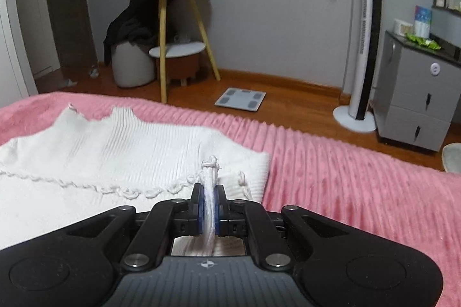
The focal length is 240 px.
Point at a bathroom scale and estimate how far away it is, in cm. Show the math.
Pixel: (240, 99)
Edge pixels: (220, 96), (261, 102)
Size in pixels = sqrt((261 - 220)^2 + (102 - 96)^2) = 41 px
Actual size ≈ 26.1 cm
Distance from the camera = focal length * actual size / size in pixels = 240 * 26.1 / 41 = 152.8 cm
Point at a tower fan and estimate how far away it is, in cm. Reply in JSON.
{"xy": [365, 29], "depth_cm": 90.6}
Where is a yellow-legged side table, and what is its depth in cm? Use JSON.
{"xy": [163, 34], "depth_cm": 132.7}
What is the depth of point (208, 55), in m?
1.66
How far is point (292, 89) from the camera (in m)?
1.54
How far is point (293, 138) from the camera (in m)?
0.28
